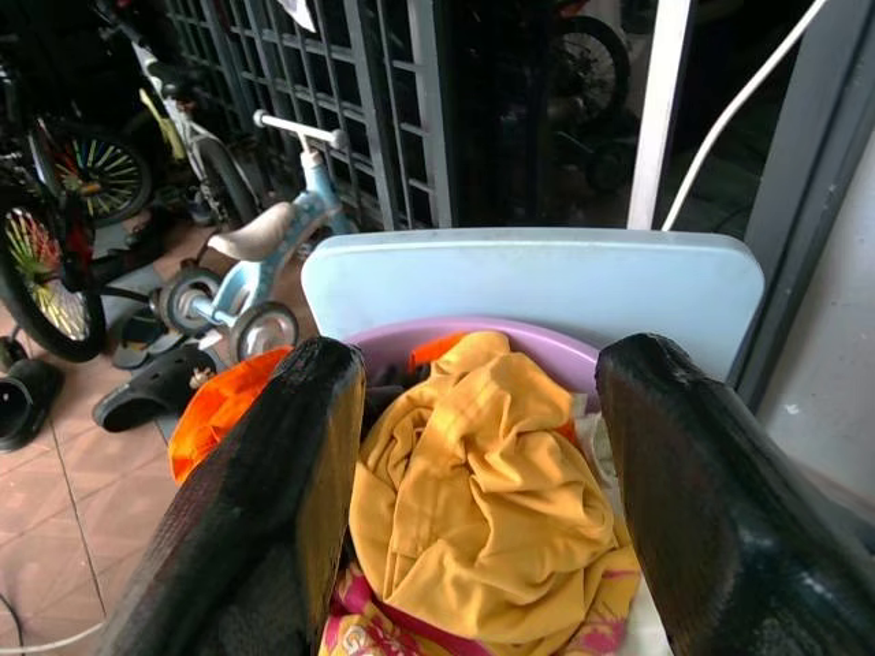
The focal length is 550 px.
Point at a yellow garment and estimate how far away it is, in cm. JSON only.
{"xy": [481, 518], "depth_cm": 30.3}
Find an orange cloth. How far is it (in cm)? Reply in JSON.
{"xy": [229, 392], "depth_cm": 37.2}
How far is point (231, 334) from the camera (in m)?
1.155
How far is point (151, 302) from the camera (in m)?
1.354
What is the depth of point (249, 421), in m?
0.070
